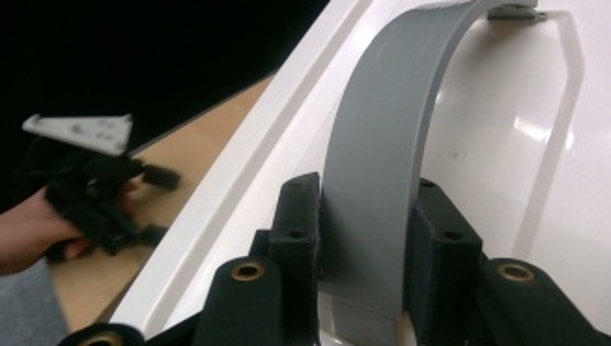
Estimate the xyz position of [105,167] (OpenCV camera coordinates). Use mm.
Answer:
(-179, -5, 369)

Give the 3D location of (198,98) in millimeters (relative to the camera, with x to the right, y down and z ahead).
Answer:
(-172, -121, 669)

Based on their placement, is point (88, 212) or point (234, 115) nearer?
point (88, 212)

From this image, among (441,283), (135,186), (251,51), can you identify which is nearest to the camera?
(441,283)

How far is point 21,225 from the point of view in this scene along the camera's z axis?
1.203ft

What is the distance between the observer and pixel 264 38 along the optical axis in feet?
2.384

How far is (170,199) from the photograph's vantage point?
465 mm

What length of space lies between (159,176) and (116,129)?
9.8cm

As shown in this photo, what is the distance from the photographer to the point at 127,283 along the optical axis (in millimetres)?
384

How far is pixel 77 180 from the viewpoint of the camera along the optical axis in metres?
0.364

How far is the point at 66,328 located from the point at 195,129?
2.966 ft

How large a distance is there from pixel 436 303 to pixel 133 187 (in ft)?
1.385

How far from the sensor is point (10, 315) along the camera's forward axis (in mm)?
1191

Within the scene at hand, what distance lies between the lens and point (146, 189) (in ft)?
1.602

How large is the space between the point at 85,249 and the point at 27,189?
8.2 cm

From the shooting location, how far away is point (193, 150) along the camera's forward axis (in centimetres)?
52.6

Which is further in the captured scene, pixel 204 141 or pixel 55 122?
pixel 204 141
